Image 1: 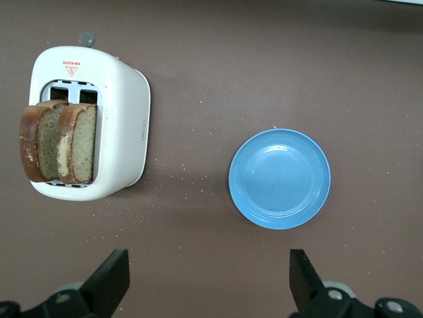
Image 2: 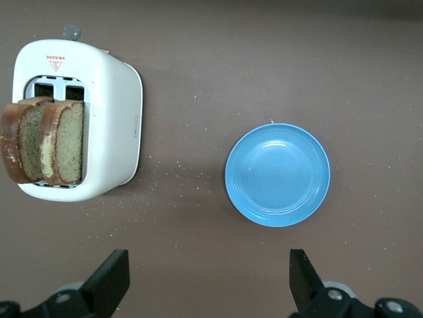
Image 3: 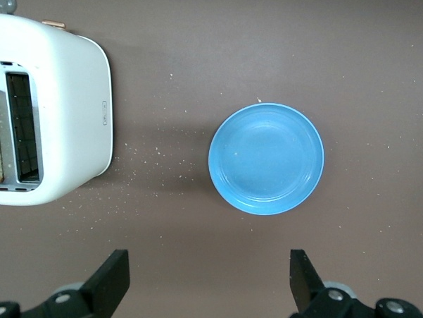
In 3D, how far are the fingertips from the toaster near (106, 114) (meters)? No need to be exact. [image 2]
About 0.28 m.
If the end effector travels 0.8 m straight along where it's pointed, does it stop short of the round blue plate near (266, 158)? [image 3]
No.
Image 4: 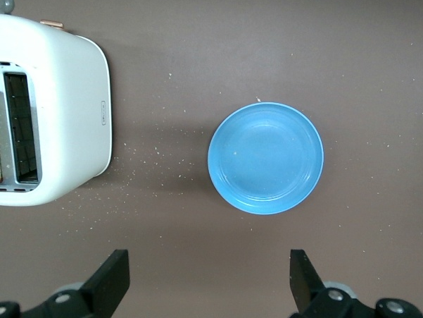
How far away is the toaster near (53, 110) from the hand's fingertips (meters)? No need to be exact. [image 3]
About 0.26 m.
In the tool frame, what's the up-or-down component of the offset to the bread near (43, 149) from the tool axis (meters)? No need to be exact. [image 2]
0.05 m up.
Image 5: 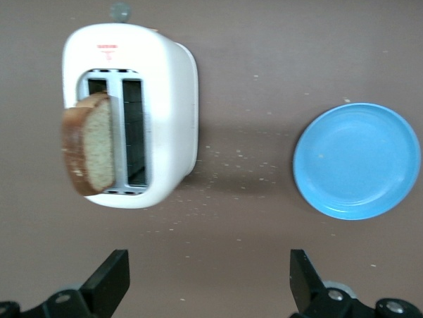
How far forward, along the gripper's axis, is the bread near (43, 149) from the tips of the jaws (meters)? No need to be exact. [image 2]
About 0.14 m.
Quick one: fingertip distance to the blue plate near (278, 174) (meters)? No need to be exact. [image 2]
About 0.38 m.
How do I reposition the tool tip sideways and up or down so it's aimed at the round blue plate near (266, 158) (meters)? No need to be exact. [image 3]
0.08 m to the right, 0.02 m up.
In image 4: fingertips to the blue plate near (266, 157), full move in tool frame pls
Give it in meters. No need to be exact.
0.08 m to the right, 0.02 m up, 0.32 m forward.
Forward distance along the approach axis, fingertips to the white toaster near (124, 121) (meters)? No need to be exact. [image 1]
About 0.25 m.
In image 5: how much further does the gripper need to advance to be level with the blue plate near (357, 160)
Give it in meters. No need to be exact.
About 0.30 m.
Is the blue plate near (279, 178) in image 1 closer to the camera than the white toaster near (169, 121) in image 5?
No.
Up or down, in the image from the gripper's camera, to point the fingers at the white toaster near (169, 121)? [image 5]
Up.
